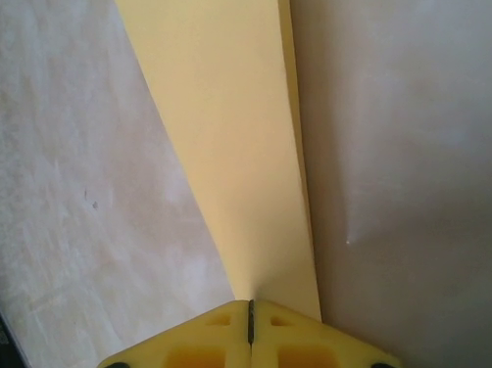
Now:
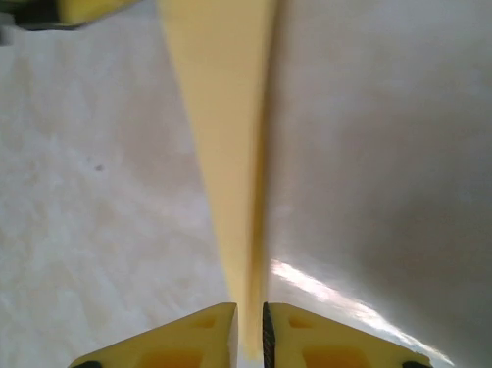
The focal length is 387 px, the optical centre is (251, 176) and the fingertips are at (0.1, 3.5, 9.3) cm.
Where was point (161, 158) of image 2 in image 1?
[148, 204]
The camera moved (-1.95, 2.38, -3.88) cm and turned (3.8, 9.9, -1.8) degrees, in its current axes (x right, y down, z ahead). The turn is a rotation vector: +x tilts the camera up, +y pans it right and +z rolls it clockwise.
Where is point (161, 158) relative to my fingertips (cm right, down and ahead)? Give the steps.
Same point in image 1: (148, 204)
Lens distortion: small
Corrected for the turn = (148, 204) rotated by (-3.8, -9.9, 1.8) degrees = (70, 228)
Shift in x = 70 - 161 = -91 px
Pixels from centre = 70 - 251 = -181 px
Depth = (focal length * move right - pixels from centre * move ahead) / shift = (387 * (-1.95) - (-181) * (-3.88)) / (-91) = (-754.65 - 702.28) / (-91) = -1456.93 / (-91) = 16.0 cm
Right of the camera = (x - centre x) * depth / focal length = (161 - 251) * 16.0 / 387 = -3.7 cm
Down from the camera = (y - centre y) * depth / focal length = (158 - 176) * 16.0 / 387 = -0.7 cm
From the fingertips = (right, down, depth) - fingertips = (-3.7, -0.7, 16.0) - (0.1, 3.5, 9.3) = (-3.8, -4.2, 6.7) cm
Would closing now pinch that exact spot? no
